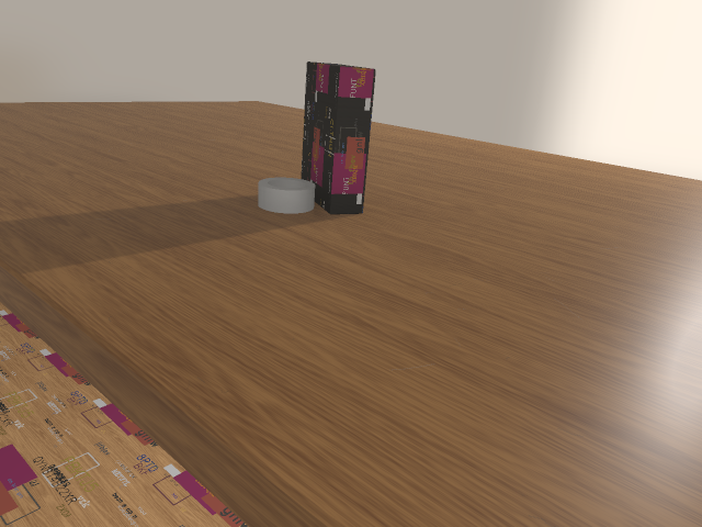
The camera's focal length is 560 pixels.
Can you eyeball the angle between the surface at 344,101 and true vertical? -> ~0 deg
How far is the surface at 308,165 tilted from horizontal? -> ~90 deg
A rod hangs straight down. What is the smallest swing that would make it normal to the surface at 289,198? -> ~90 deg
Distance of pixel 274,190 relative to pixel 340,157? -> ~2.3 inches
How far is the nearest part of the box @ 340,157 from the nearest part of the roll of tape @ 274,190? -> ~0.2 inches
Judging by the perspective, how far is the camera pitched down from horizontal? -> ~21 deg
